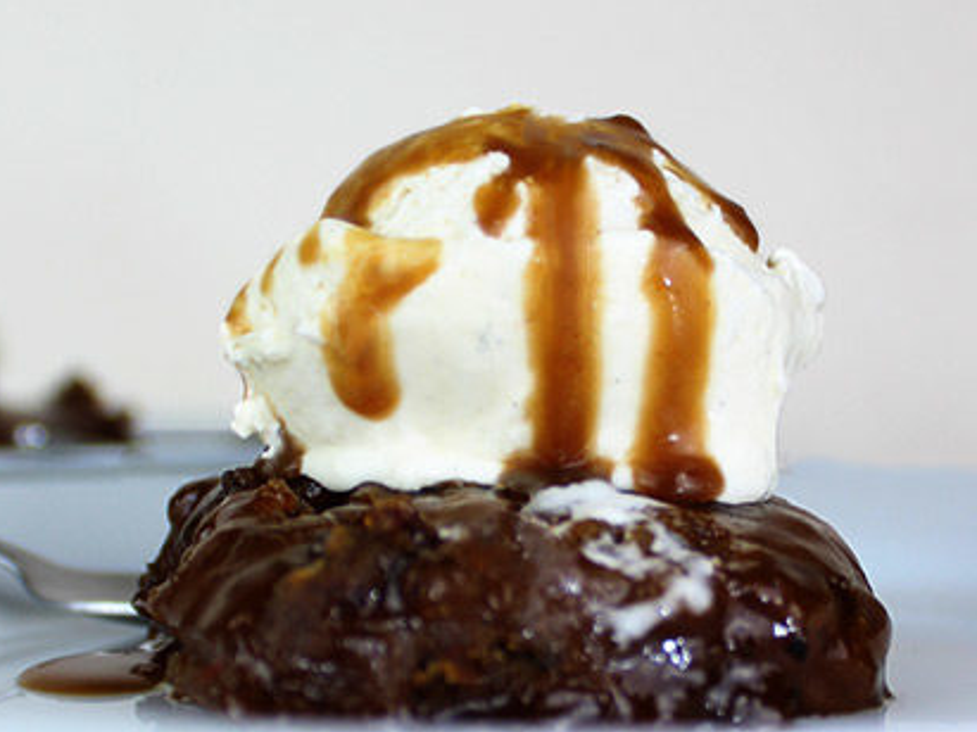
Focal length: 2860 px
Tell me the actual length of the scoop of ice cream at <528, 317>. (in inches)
2.5 inches.
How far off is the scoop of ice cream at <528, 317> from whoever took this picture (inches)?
11.9 inches.
